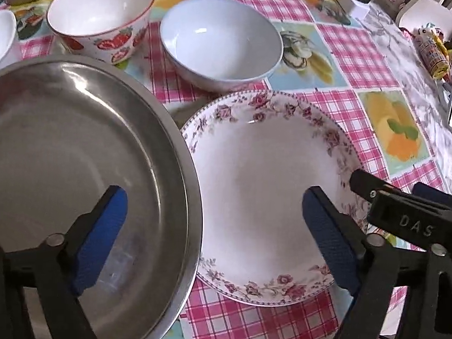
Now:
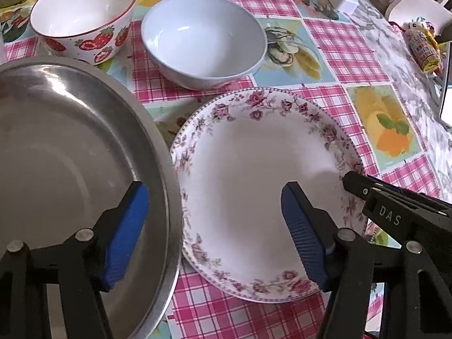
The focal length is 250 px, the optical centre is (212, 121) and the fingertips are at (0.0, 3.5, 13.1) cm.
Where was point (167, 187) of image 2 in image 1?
[187, 188]
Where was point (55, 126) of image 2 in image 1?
[72, 123]
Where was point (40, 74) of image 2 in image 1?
[58, 72]
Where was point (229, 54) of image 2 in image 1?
[245, 57]
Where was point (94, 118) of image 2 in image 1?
[113, 116]
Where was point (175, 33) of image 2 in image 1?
[192, 35]
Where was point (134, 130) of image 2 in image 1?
[154, 130]
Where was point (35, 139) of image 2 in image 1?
[51, 136]
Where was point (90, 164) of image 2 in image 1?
[107, 162]
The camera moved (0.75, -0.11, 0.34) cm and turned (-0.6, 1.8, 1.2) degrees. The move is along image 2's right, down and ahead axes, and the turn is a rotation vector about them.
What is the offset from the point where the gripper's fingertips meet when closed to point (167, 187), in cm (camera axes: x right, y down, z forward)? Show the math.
In image 1: (187, 188)
Lens distortion: too large to triangulate
Depth ≈ 13.8 cm
Right of the camera ≈ -2.6 cm
Down from the camera ≈ 3.8 cm
Offset = (right, down, depth) − fingertips = (-2.6, 3.8, 13.8) − (0.0, 3.5, 13.1) = (-2.6, 0.3, 0.7) cm
Is that point where the fingertips would close? maybe
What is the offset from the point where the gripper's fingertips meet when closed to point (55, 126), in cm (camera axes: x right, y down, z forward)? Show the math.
In image 1: (72, 123)
Lens distortion: too large to triangulate
Depth ≈ 16.9 cm
Right of the camera ≈ -12.4 cm
Down from the camera ≈ 0.3 cm
Offset = (right, down, depth) − fingertips = (-12.4, 0.3, 16.9) − (0.0, 3.5, 13.1) = (-12.4, -3.2, 3.8) cm
Is that point where the fingertips would close? no
